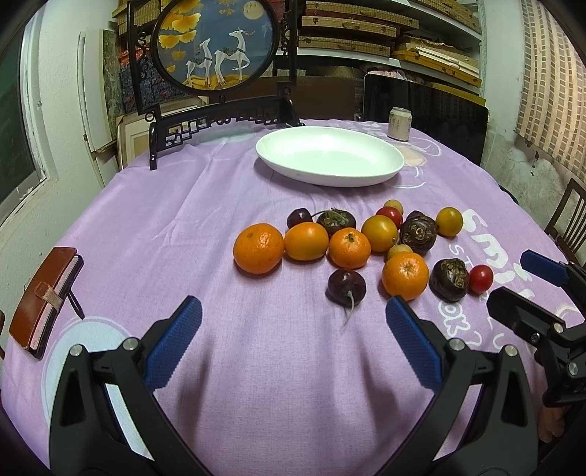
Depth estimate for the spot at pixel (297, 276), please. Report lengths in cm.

19.4

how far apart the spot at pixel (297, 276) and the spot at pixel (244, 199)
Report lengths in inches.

5.6

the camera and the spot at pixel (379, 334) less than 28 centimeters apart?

Yes.

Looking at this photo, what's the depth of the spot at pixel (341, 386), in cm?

12.0

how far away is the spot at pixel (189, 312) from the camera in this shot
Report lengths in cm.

9.4

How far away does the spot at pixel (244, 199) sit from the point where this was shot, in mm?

289

